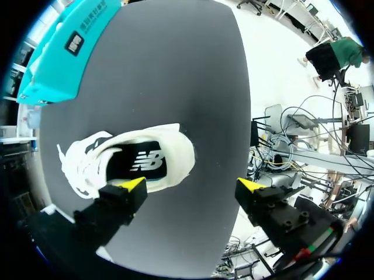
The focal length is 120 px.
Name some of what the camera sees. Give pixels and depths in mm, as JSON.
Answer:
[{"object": "shoe", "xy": [175, 153], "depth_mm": 118}, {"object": "matte black table", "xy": [175, 70], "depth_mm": 216}]

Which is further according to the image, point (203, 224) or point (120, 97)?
point (203, 224)

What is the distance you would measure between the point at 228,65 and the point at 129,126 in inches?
9.42

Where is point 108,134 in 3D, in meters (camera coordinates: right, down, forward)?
(-0.160, -0.006, 0.205)

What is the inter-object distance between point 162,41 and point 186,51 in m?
0.067

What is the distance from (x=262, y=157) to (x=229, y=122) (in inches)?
33.14

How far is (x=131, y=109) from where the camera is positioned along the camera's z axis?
0.696 ft

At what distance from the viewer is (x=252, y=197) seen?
0.230 ft

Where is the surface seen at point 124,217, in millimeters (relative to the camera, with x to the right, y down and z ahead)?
(-43, 53, 60)

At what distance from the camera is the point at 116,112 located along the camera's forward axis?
0.210 m

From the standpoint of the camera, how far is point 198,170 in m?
0.224

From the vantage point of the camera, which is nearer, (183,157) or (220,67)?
(183,157)

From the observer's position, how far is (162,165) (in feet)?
0.546

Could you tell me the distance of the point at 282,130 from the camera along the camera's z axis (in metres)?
0.686

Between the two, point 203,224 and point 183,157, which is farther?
point 203,224

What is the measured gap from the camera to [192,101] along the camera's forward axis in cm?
22.0

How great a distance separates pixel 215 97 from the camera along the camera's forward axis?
8.76 inches

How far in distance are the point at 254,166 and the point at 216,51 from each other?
3.029 feet
